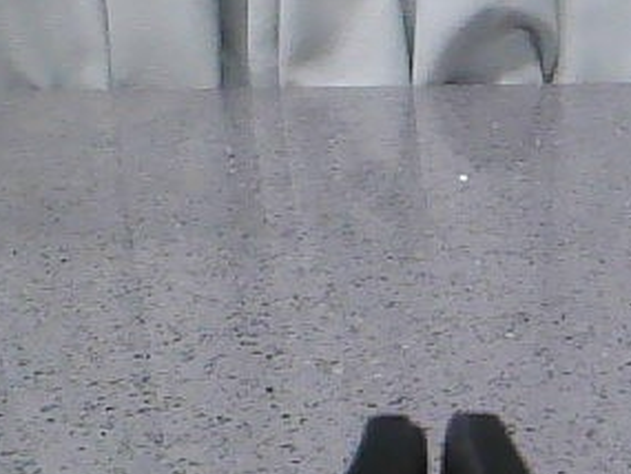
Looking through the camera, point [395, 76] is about 73.6 cm away.
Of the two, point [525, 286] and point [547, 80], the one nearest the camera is point [525, 286].
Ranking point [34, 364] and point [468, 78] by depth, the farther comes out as point [468, 78].
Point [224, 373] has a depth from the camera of 36.2 cm.
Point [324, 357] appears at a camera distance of 36.8 cm.
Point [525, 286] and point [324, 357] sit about 9.2 cm from each other.
